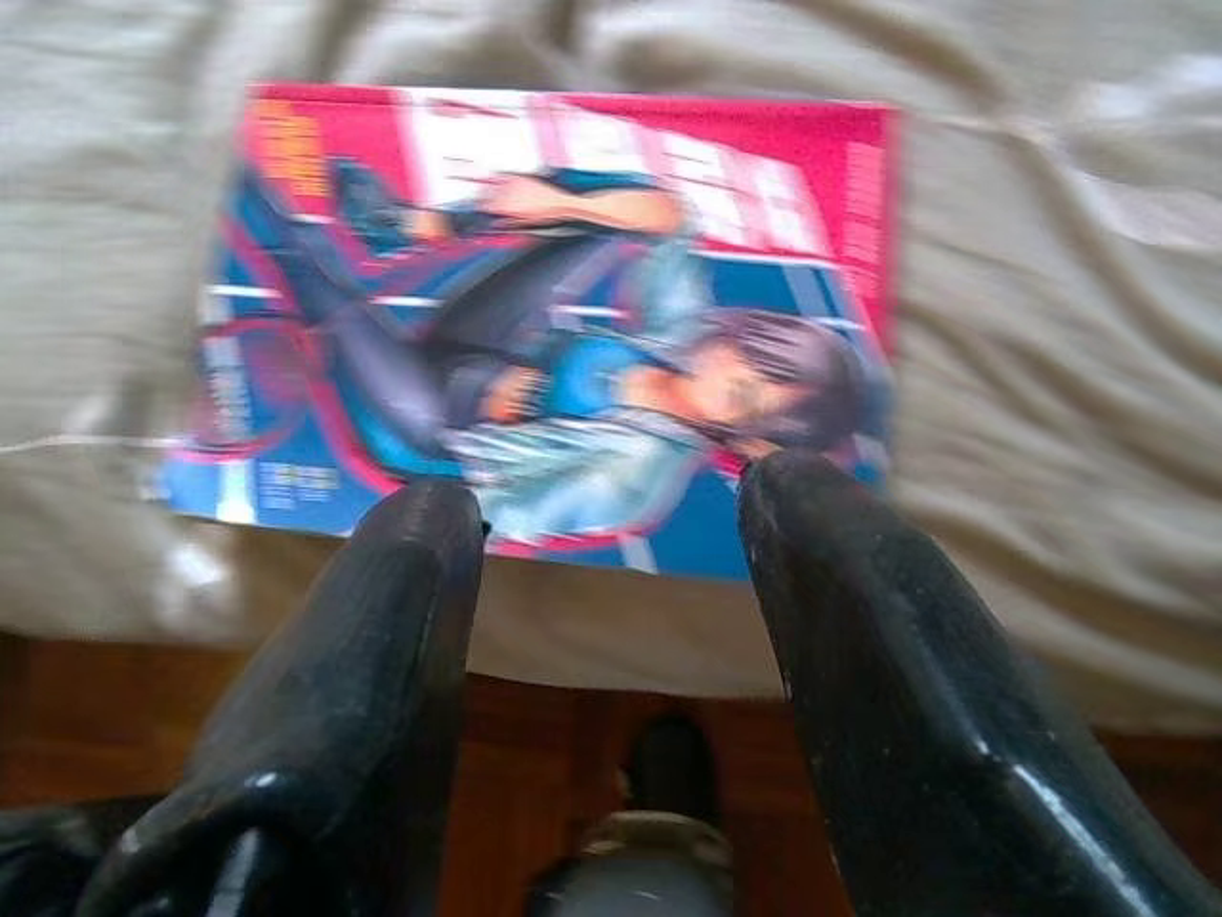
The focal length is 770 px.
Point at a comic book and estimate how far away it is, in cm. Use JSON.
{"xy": [569, 304], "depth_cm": 23.3}
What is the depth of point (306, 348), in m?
0.24
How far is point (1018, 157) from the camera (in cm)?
23.5
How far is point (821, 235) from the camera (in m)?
0.23
